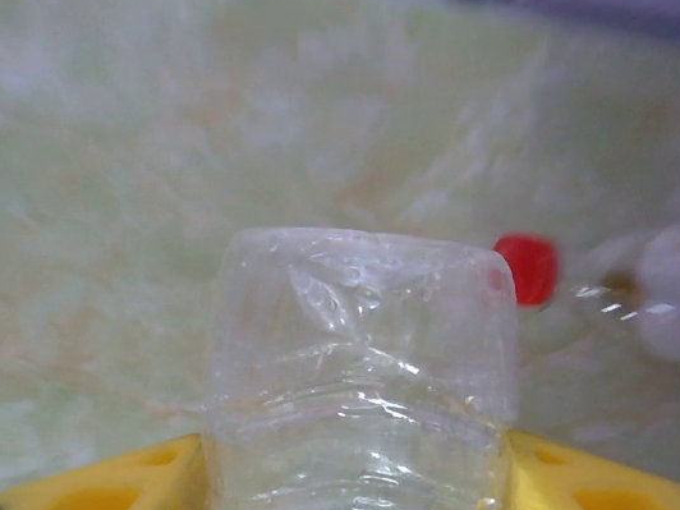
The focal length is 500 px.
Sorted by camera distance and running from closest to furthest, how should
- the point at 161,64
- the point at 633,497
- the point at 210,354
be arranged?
the point at 633,497
the point at 210,354
the point at 161,64

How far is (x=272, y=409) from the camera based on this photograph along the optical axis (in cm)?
8.6

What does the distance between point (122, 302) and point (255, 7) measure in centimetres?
15.7

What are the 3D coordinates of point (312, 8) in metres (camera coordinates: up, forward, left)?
(0.124, 0.255, 0.014)

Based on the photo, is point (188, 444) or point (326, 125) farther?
point (326, 125)

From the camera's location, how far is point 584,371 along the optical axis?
0.779 ft

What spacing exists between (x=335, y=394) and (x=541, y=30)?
0.254 metres

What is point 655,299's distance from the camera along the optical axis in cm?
22.2

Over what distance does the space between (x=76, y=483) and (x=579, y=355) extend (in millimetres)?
228

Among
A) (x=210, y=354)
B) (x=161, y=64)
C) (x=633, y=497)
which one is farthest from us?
(x=161, y=64)

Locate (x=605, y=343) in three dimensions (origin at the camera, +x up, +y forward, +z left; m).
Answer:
(-0.043, 0.241, -0.130)

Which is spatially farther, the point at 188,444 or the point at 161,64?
the point at 161,64

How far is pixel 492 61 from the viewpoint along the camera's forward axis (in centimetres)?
26.1

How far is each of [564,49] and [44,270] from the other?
278 mm

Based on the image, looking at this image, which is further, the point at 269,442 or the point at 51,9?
the point at 51,9

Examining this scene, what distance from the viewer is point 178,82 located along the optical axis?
241mm

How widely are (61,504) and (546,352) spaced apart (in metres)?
0.218

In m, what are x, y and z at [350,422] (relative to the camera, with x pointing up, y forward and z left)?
(-0.029, 0.086, -0.002)

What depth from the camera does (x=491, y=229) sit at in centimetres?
24.4

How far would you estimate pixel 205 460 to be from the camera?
3.30 inches

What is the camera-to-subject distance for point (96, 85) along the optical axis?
0.777 feet

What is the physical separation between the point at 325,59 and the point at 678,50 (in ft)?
0.642

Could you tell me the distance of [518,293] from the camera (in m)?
0.203
